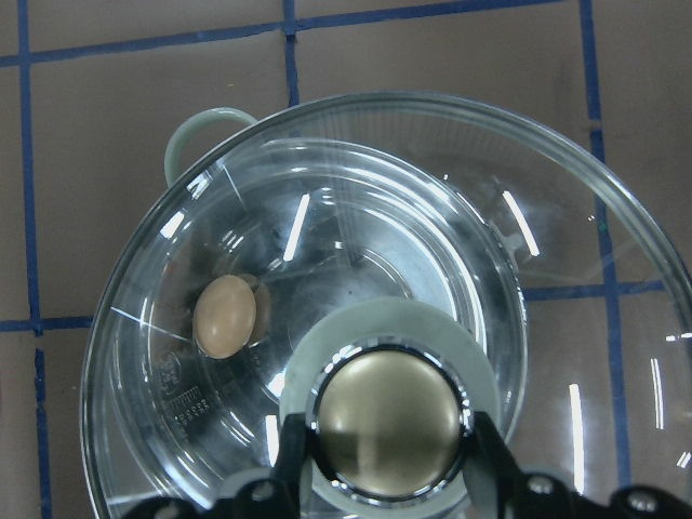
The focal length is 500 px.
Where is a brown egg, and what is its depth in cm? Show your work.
Position in the image: (227, 308)
Endpoints: (217, 358), (231, 276)
Size in pixels = √((231 - 217)² + (358 - 276)²) = 83 px
Real size ≈ 4.3 cm
Depth = focal length × real size / size in pixels = 500 × 4.3 / 83 = 25.9 cm
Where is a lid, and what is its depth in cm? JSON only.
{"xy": [450, 204], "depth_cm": 23.8}
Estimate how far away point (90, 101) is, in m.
0.43
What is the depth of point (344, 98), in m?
0.20
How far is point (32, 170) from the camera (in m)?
0.44
